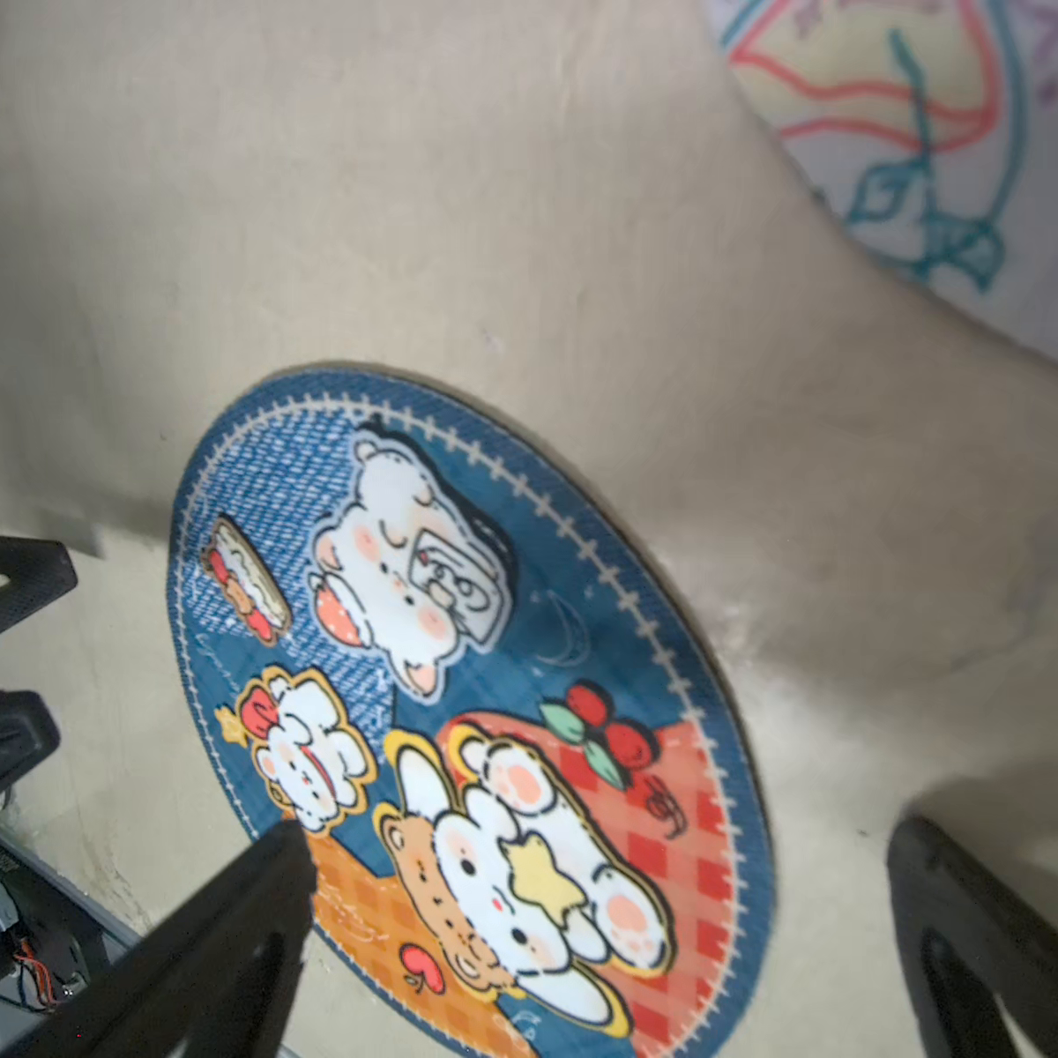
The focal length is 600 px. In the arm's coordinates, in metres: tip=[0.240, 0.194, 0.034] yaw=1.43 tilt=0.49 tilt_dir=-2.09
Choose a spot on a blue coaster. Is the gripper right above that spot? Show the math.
Blue coaster: pixel (450, 685)
Where the gripper would land: (658, 773)
Gap right in the image ≈ -0.051 m
Gap up in the image ≈ 0.004 m
Image right, in the arm's axes = (cos(yaw), sin(yaw)) = (cos(1.43), sin(1.43)) = (0.140, 0.990)
Image up, in the arm's axes = (-sin(yaw), cos(yaw)) = (-0.990, 0.140)
Move = gap right × image right + gap up × image up = -0.051 × (0.140, 0.990) + 0.004 × (-0.990, 0.140) = (-0.011, -0.050) m
New position = tip + move = (0.240, 0.194) + (-0.011, -0.050) = (0.229, 0.144) m
Length of the move = √((-0.011)² + (-0.050)²) = 0.051 m
Lined up (within 0.02 m)? 0.051 ≥ 0.02, so no
